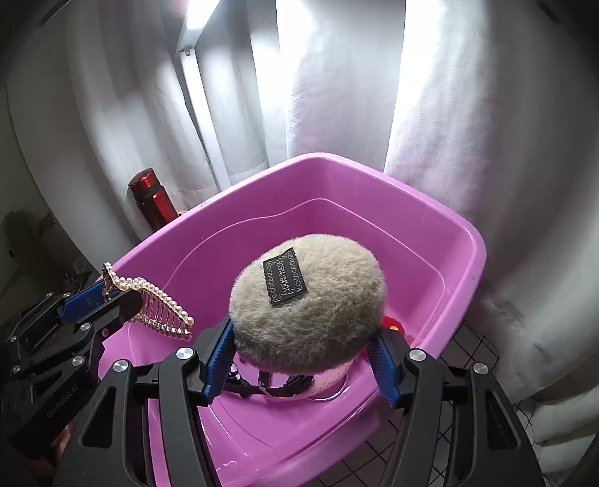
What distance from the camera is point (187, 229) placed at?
0.23 metres

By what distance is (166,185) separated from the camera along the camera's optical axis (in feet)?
1.64

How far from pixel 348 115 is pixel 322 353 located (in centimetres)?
29.4

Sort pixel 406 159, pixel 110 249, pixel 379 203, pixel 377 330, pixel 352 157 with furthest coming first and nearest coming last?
pixel 110 249, pixel 352 157, pixel 379 203, pixel 406 159, pixel 377 330

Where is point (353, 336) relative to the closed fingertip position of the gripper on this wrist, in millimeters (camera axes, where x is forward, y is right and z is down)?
(-42, 20, -5)

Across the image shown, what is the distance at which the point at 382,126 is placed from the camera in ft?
0.89

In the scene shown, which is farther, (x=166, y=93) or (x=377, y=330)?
(x=166, y=93)

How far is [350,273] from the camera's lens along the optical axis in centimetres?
9.3

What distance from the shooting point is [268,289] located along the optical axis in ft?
0.31

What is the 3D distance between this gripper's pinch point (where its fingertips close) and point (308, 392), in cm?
16.9

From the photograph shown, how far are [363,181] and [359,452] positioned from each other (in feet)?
1.10

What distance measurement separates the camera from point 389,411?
98 mm

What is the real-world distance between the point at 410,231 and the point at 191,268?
25.8 centimetres

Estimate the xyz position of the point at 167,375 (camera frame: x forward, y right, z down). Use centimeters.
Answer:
(6.2, -4.5, 4.0)

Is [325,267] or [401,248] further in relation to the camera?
[401,248]

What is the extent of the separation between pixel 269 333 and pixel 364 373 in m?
0.24

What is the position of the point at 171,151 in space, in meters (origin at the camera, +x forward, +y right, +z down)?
(0.424, -0.292, -0.237)

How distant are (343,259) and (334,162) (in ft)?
0.69

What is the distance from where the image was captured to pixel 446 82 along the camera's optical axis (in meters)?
0.12

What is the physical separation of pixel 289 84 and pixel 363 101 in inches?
3.94

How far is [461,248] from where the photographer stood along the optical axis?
177 millimetres

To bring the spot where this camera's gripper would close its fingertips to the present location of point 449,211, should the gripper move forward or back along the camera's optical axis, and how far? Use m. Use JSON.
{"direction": "forward", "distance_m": 0.060}

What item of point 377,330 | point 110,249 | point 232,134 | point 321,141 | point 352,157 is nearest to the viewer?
point 377,330

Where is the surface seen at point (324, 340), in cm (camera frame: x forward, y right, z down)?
(8.5, 0.9, 3.2)

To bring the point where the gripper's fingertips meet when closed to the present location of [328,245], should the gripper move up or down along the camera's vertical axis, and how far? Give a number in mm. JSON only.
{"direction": "up", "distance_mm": 42}

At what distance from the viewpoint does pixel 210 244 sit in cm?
26.3

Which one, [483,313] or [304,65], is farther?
[483,313]
